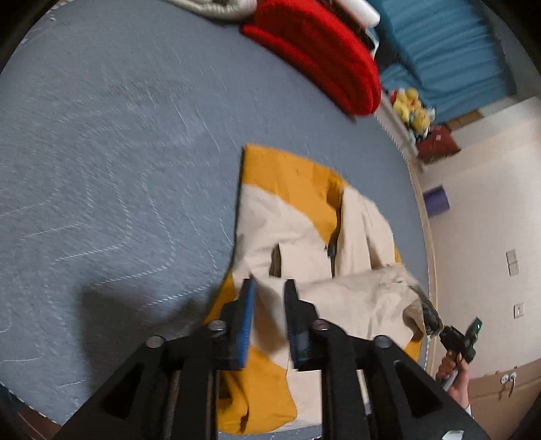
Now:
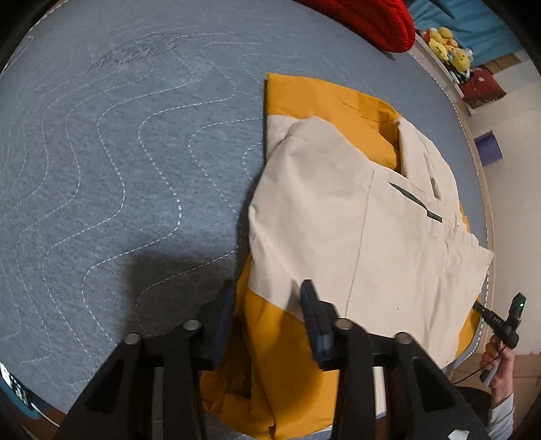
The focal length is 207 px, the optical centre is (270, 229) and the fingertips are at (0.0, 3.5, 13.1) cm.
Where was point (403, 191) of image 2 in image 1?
[338, 251]
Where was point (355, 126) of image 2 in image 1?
[307, 196]
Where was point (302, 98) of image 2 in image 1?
[270, 171]
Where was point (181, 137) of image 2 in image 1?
[176, 190]
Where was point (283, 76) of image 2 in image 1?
[257, 149]
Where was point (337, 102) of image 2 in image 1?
[296, 174]
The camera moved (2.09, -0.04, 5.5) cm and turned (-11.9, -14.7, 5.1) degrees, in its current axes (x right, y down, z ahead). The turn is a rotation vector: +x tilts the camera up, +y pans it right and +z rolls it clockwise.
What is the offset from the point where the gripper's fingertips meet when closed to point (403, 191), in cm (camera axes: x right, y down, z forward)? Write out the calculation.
Same point in image 1: (338, 251)
Lens distortion: too large to triangulate
Estimated depth: about 18.3 cm
Right of the camera: about 14.1 cm
Down from the camera: about -4.0 cm
From the fingertips = (right, down, depth) - fingertips = (14.1, -4.0, 18.3) - (0.0, 3.5, 13.1) = (14.1, -7.5, 5.2) cm
Between the fingers? no
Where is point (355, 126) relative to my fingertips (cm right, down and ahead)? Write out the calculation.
Same point in image 1: (307, 196)
Lens distortion: too large to triangulate
Estimated depth: about 19.9 cm
Right of the camera: about 9.6 cm
Down from the camera: about -11.6 cm
From the fingertips = (right, down, depth) - fingertips = (9.6, -11.6, 19.9) - (0.0, 3.5, 13.1) = (9.6, -15.1, 6.8) cm
Between the fingers? no
